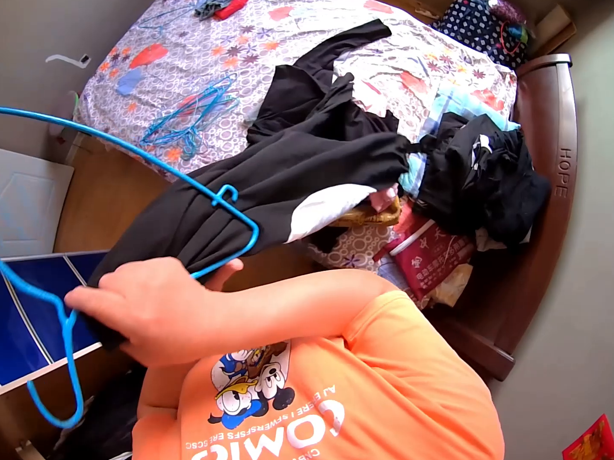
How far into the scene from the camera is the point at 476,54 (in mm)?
799

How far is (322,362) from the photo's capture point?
237 mm

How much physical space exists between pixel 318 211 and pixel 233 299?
0.243 m

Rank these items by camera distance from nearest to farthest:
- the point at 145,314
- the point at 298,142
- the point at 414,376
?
the point at 145,314, the point at 414,376, the point at 298,142

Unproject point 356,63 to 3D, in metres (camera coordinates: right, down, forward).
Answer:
(0.199, -0.633, 0.850)

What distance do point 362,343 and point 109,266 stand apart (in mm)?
256

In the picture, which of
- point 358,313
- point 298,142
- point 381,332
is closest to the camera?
point 381,332

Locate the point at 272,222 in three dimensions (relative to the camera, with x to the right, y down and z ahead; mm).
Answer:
(-46, -10, 350)

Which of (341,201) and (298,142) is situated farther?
(341,201)

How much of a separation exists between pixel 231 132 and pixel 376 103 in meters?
0.522

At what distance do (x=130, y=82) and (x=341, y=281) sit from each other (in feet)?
4.186

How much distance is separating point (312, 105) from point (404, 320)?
0.751 m

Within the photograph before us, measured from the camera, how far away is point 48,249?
51.80 inches

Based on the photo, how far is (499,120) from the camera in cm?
70.9

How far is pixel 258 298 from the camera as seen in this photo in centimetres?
22.9

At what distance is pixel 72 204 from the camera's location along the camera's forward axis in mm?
1243

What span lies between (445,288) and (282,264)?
36.57 inches

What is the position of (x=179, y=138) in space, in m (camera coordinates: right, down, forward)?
(-0.476, -0.351, 0.873)

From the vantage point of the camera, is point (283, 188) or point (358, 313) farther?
point (283, 188)

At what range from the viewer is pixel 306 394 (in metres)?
0.215

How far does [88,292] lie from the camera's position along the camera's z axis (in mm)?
136

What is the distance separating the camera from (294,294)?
0.250 metres

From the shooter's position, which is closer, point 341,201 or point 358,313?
point 358,313
